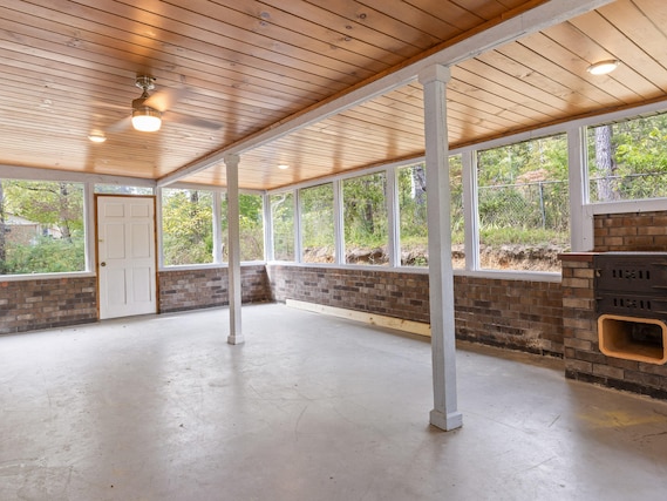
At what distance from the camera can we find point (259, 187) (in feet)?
28.8

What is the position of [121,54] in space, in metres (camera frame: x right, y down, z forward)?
(-1.36, -1.26, 2.62)

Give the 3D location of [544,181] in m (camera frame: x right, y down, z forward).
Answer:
(2.28, -0.75, 4.61)

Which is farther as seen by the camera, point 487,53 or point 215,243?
point 215,243

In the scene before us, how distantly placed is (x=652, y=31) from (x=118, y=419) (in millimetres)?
4304

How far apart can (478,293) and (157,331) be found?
4522mm

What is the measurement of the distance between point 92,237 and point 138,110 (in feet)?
15.1

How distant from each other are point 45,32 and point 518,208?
4591 mm

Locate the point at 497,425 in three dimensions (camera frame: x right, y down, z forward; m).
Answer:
(1.10, 1.17, 2.84)

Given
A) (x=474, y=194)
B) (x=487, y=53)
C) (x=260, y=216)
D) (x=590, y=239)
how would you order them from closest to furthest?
(x=487, y=53) → (x=590, y=239) → (x=474, y=194) → (x=260, y=216)

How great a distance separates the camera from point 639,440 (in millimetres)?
2616

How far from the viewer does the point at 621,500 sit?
2028 mm

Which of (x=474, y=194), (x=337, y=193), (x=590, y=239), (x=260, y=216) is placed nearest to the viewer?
(x=590, y=239)

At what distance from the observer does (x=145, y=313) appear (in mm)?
7515

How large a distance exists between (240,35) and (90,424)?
2.82 meters

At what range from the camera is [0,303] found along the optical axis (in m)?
6.01

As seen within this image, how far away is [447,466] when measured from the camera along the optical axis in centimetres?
233

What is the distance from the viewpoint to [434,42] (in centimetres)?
267

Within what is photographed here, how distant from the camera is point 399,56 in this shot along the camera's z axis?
9.35 ft

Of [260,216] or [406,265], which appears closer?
[406,265]

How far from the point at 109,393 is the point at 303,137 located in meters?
3.27

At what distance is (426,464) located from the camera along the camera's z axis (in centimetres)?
235

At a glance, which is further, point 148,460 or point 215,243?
point 215,243
